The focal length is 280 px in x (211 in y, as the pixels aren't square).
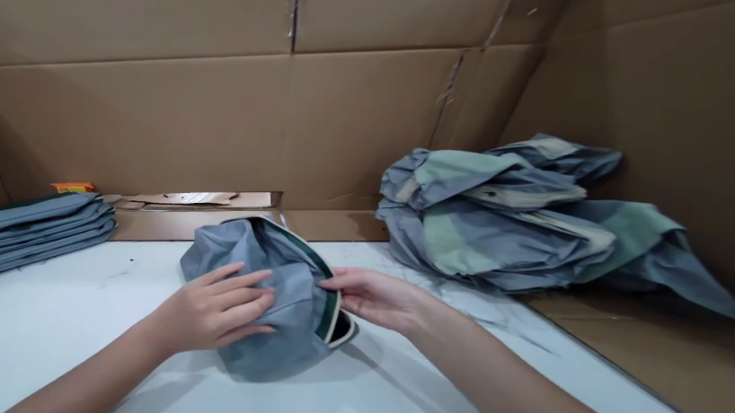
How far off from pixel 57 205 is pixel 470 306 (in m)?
0.69

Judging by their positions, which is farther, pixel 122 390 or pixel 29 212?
pixel 29 212

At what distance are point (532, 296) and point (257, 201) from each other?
52.3cm

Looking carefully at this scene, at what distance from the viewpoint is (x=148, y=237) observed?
0.47 m

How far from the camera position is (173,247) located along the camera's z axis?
46.0 cm

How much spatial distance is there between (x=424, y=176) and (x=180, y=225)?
49.9cm

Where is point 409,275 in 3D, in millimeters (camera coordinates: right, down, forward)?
(57, 146, 535)

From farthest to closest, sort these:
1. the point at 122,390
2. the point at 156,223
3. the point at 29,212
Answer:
1. the point at 156,223
2. the point at 29,212
3. the point at 122,390

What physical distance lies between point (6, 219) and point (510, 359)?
67.2cm

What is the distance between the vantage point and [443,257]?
0.53 meters

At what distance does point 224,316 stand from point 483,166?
0.47 m

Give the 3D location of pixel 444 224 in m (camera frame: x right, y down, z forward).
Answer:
(0.115, 0.041, 0.602)

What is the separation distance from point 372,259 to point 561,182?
11.06 inches

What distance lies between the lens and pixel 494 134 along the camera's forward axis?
2.633 feet

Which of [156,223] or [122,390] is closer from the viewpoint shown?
[122,390]

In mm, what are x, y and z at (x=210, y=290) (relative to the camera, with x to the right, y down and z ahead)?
(-131, 104, 228)

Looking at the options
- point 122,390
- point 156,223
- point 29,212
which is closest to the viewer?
point 122,390

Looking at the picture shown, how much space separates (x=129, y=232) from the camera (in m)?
0.47

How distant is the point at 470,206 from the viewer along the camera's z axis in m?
0.63

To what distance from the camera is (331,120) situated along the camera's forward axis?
63.2 cm

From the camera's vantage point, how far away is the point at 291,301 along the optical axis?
0.852 ft

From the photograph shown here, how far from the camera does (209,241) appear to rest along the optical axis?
1.162ft
